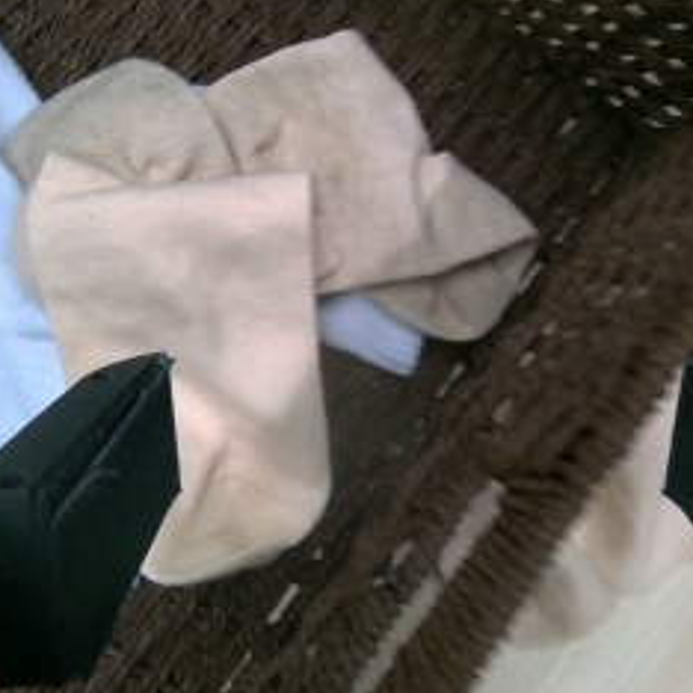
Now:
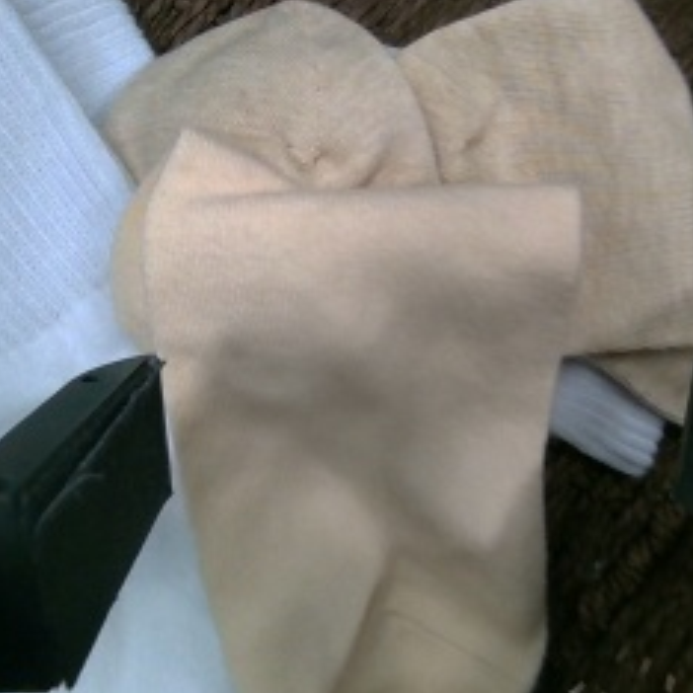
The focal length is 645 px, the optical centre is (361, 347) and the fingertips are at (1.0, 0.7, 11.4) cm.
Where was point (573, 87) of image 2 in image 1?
[326, 105]
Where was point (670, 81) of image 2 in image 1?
[395, 96]
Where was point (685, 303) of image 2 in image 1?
[412, 247]
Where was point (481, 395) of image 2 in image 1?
[264, 314]
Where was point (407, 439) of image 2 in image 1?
[216, 346]
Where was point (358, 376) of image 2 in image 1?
[178, 305]
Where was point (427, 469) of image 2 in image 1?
[234, 366]
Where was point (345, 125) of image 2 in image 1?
[162, 142]
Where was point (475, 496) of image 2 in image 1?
[269, 384]
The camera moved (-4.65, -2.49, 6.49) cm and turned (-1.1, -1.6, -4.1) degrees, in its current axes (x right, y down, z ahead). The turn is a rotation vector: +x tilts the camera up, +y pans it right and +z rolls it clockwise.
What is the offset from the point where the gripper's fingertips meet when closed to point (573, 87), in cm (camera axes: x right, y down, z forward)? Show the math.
In image 1: (326, 105)
Lens distortion: small
With the camera's turn undone = (326, 105) rotated by (1.1, 1.6, 4.1) degrees = (362, 90)
Disparity in x = 362 − 573 = -211 px
Pixels from centre = 362 − 361 = 1 px
Depth = (focal length × move right − pixels from centre × move ahead) / disparity = (645 × (-4.65) − 1 × 6.49) / (-211) = (-2999.25 − 6.49) / (-211) = -3005.74 / (-211) = 14.2 cm
Right of the camera = (x − centre x) × depth / focal length = (573 − 361) × 14.2 / 645 = 4.7 cm
Down from the camera = (y − centre y) × depth / focal length = (87 − 347) × 14.2 / 645 = -5.7 cm
Offset = (right, down, depth) − fingertips = (4.7, -5.7, 14.2) − (1.0, 0.7, 11.4) = (3.7, -6.4, 2.8) cm
Between the fingers? no
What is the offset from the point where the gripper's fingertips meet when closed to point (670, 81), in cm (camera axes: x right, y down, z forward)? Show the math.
In image 1: (395, 96)
Lens distortion: small
With the camera's turn undone = (395, 96) rotated by (1.1, 1.6, 4.1) degrees = (432, 85)
Disparity in x = 432 − 670 = -238 px
Pixels from centre = 432 − 361 = 71 px
Depth = (focal length × move right − pixels from centre × move ahead) / disparity = (645 × (-4.65) − 71 × 6.49) / (-238) = (-2999.25 − 460.79) / (-238) = -3460.04 / (-238) = 14.5 cm
Right of the camera = (x − centre x) × depth / focal length = (670 − 361) × 14.5 / 645 = 6.9 cm
Down from the camera = (y − centre y) × depth / focal length = (81 − 347) × 14.5 / 645 = -6.0 cm
Offset = (right, down, depth) − fingertips = (6.9, -6.0, 14.5) − (1.0, 0.7, 11.4) = (5.9, -6.7, 3.1) cm
Between the fingers? no
